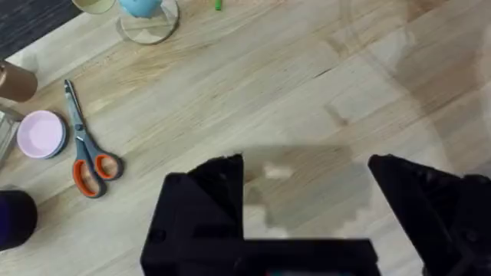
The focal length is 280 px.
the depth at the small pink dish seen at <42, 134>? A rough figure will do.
It's about 47 centimetres away.

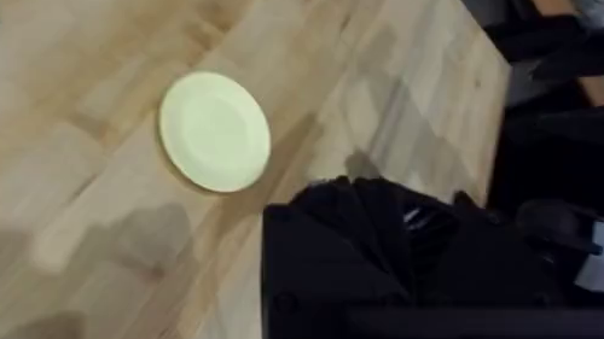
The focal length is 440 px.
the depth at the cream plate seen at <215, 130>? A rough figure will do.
It's about 40 centimetres away.

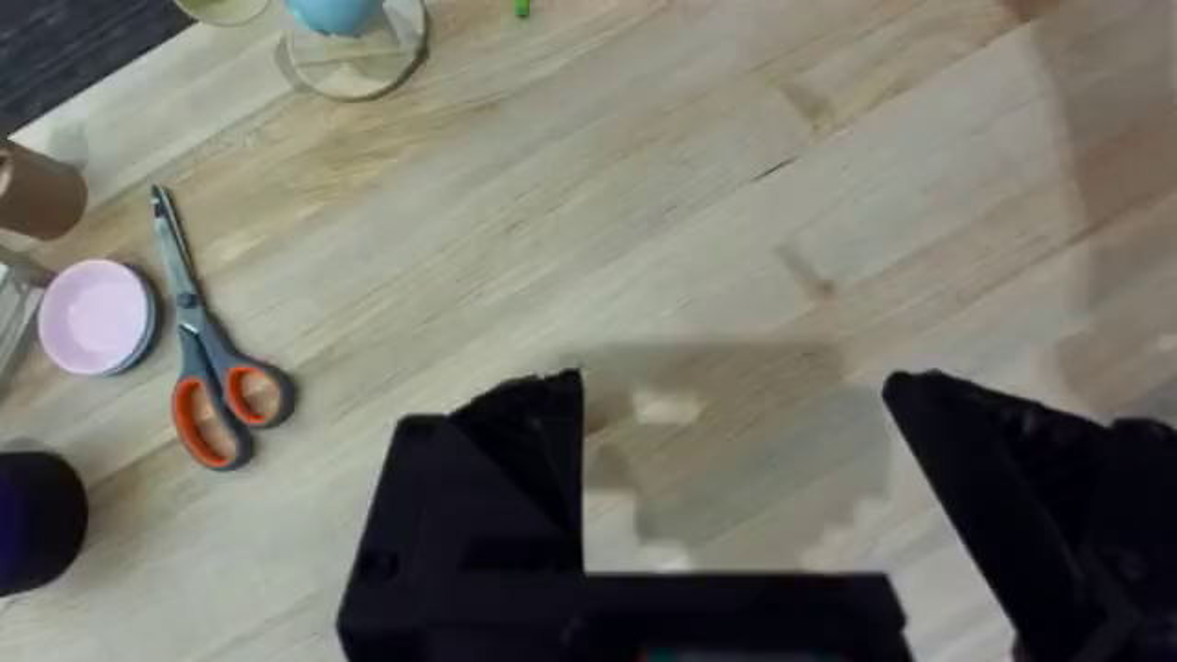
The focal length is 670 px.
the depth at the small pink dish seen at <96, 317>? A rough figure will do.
It's about 47 centimetres away.

